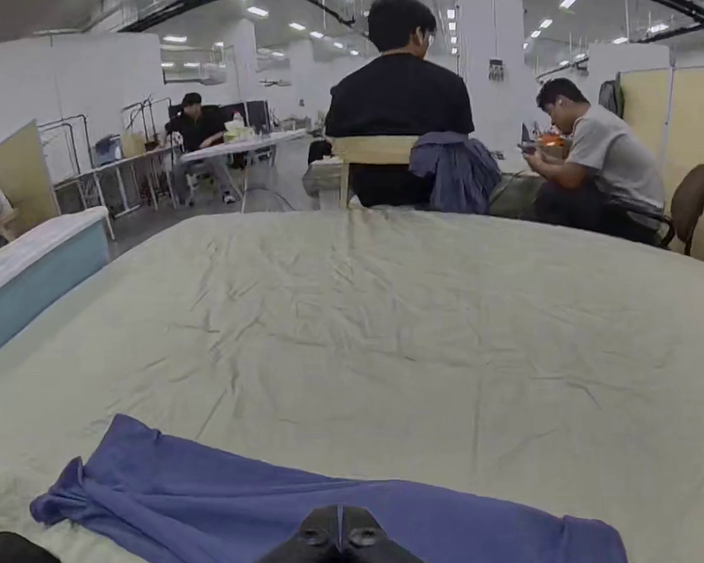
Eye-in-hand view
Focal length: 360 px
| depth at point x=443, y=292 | 64.2 centimeters. |
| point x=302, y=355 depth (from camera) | 50.1 centimeters. |
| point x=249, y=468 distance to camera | 32.7 centimeters. |
